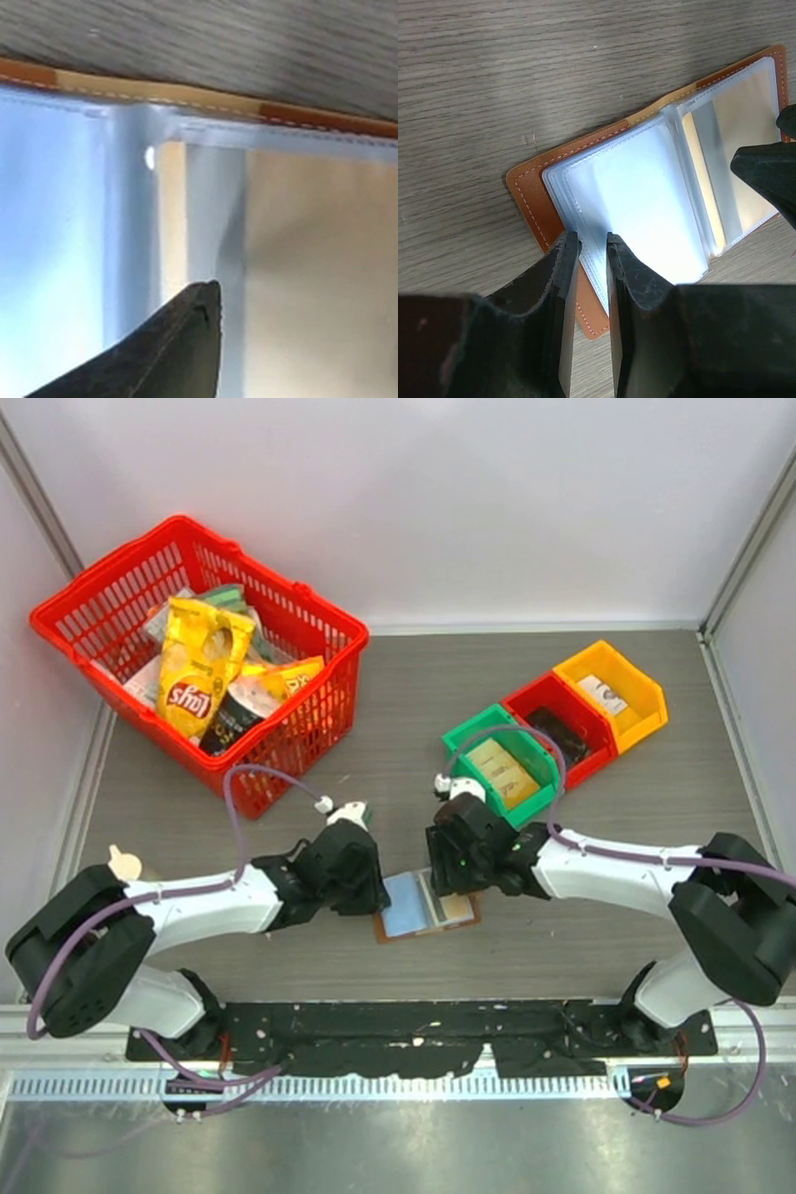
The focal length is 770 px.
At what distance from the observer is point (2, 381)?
0.193 m

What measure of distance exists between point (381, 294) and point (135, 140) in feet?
0.197

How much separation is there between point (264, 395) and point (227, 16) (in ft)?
0.267

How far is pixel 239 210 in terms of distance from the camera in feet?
0.529

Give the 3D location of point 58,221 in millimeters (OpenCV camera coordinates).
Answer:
(-30, 5, 175)

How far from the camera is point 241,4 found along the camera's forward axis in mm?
154

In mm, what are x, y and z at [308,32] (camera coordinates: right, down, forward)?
(22, -33, 151)

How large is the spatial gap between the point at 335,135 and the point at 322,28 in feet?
0.069

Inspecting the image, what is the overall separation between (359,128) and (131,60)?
0.050 m

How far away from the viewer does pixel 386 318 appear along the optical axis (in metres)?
0.155

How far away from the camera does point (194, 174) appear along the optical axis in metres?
0.163

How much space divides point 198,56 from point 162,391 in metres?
0.081

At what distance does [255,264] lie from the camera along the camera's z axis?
16.3cm

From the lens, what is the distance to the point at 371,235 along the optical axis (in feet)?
0.497

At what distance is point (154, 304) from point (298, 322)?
3.3cm

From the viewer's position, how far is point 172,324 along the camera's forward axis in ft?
0.407

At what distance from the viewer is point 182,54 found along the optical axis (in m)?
0.162

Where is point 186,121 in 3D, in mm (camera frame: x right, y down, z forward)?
(-2, -16, 162)
